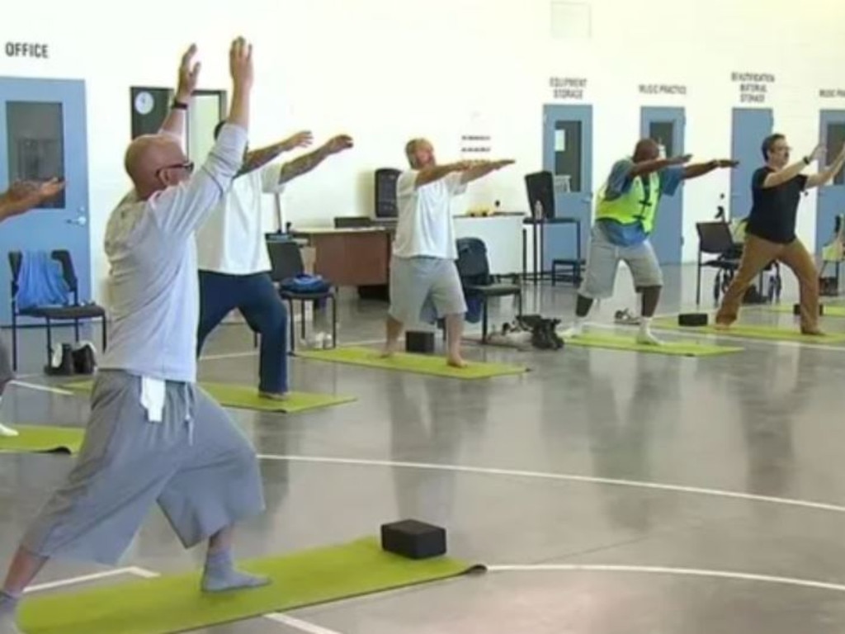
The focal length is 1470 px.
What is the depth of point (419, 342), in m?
11.328
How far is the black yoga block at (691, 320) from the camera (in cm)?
1311.7
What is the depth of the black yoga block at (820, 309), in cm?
1419.9
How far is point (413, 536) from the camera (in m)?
5.332
